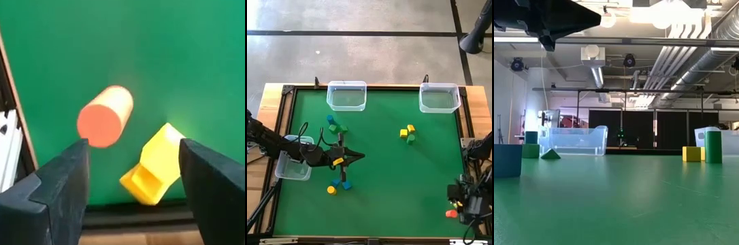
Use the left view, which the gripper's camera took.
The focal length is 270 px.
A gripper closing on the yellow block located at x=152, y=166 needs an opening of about 4 centimeters.
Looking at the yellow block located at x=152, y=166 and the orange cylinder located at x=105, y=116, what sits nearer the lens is the orange cylinder.
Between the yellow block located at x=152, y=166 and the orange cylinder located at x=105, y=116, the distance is 6 centimeters.
